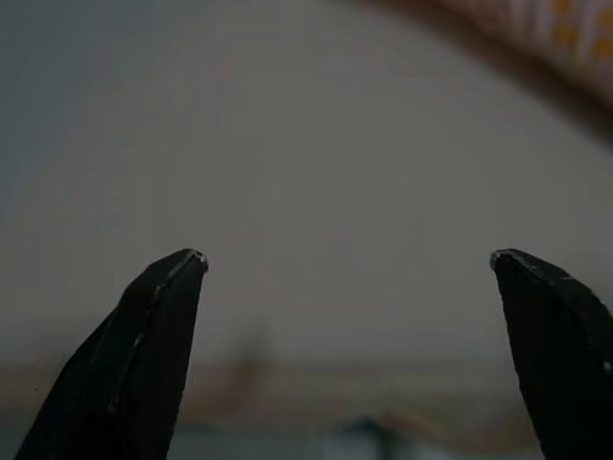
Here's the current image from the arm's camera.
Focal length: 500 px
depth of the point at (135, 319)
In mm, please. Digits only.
81
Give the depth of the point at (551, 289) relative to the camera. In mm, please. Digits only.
87
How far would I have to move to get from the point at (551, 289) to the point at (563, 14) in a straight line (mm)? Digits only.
323
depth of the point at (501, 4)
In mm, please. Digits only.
356
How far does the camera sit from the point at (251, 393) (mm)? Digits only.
328
